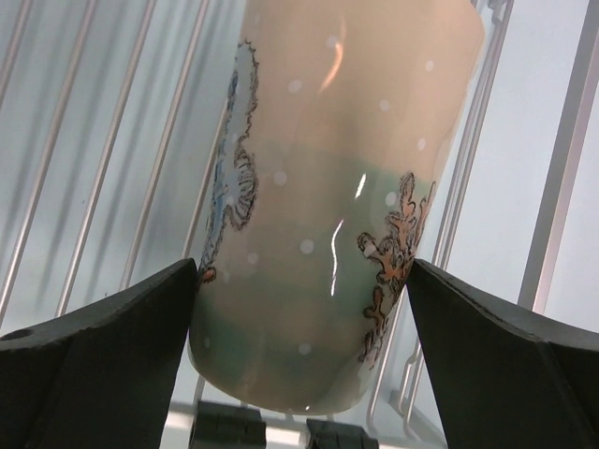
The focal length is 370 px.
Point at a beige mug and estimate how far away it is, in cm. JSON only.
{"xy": [328, 168], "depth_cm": 10.6}
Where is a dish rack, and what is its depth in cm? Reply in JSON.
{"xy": [84, 168], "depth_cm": 20.8}
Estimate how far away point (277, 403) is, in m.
0.117
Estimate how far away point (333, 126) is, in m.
0.104
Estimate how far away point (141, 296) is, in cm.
10.3
